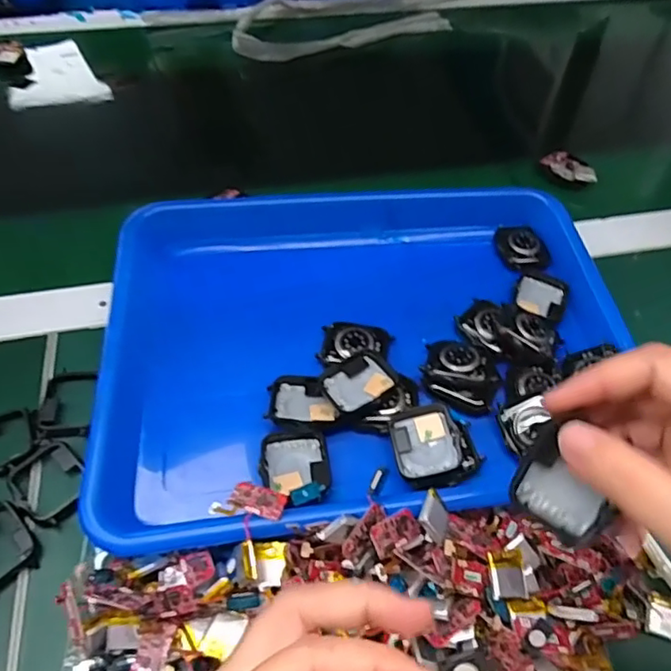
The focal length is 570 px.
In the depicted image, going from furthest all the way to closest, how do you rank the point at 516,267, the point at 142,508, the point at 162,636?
1. the point at 516,267
2. the point at 142,508
3. the point at 162,636

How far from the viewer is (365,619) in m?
0.191

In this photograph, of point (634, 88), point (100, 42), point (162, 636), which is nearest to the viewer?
point (162, 636)

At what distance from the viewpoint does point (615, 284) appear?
1.422ft

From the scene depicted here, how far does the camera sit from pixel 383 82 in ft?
6.519

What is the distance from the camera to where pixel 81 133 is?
1.099 metres

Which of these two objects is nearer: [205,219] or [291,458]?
[291,458]

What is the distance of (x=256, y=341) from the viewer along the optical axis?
1.367 feet

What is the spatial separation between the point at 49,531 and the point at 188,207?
22.4cm

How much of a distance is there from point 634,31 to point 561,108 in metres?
0.280

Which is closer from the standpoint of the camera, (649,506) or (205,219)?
(649,506)

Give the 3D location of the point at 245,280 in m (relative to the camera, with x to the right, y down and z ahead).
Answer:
(-0.067, -0.042, 0.432)

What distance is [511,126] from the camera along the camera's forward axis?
193.5 centimetres

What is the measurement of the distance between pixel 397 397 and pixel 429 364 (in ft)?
0.100

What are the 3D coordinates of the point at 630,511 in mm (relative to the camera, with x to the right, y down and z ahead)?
(101, 60, 191)

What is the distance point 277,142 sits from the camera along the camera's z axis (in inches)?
82.78

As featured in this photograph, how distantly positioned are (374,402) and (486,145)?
6.259 ft

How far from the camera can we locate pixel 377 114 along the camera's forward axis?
206.1cm

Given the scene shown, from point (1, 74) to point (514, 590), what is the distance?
2.275 ft

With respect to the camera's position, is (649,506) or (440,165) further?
(440,165)

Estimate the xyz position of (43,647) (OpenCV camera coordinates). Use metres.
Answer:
(-0.146, 0.157, 0.303)

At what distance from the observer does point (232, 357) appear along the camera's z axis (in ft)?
1.314

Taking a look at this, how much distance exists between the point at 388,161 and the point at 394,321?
6.221 ft
